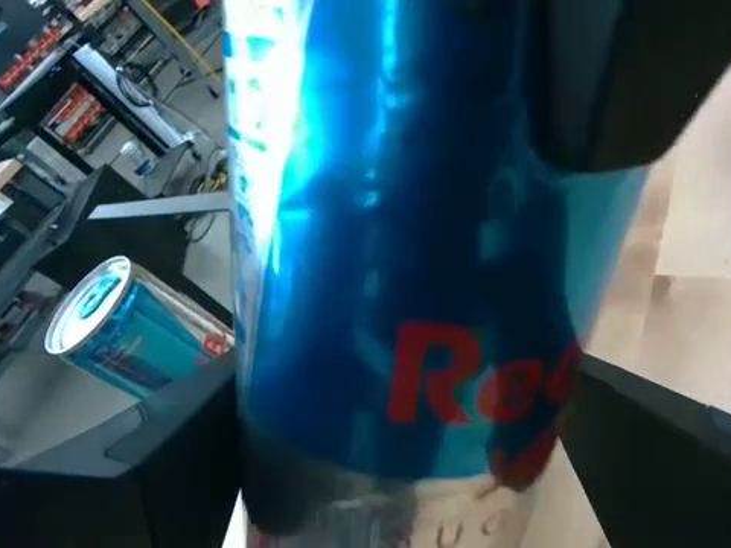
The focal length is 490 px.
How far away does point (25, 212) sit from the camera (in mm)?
2520

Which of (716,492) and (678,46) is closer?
(678,46)

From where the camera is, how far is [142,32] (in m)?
4.102

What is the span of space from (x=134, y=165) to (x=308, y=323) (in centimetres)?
375.6

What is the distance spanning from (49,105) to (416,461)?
351.6cm

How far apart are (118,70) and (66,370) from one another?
6.006 feet

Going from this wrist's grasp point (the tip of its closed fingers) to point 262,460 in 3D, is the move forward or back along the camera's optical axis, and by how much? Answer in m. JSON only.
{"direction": "back", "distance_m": 0.033}

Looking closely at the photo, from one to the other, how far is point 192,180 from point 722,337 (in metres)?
3.257

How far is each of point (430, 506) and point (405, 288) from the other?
35mm

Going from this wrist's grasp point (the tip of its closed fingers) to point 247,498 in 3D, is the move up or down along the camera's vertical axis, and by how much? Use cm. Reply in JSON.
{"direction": "down", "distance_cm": 1.9}

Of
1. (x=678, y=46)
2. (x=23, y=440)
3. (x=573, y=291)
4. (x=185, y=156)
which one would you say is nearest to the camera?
(x=678, y=46)

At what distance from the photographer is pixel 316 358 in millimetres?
63

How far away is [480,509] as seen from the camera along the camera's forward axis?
0.073 meters

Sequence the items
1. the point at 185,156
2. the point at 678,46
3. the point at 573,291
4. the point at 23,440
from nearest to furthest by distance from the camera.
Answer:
the point at 678,46
the point at 573,291
the point at 23,440
the point at 185,156

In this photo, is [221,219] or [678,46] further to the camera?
[221,219]

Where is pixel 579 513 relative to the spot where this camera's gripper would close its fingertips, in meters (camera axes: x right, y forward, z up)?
(0.090, 0.118, -0.091)

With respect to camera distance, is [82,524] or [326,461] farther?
[326,461]

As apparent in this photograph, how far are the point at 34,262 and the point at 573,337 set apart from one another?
2.453 metres

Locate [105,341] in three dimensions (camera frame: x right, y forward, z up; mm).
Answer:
(-110, 206, -29)

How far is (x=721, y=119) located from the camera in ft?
1.025

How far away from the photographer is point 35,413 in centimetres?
246.6

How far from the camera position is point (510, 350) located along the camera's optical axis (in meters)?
0.061

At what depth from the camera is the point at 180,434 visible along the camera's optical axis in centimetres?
6.7

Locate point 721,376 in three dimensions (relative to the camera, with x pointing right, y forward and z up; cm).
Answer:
(16.6, 22.9, -4.8)

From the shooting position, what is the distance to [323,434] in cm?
6.7

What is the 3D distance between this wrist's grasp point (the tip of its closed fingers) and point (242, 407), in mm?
43

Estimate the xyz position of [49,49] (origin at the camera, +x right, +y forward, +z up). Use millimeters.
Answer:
(-1820, 2801, 1292)
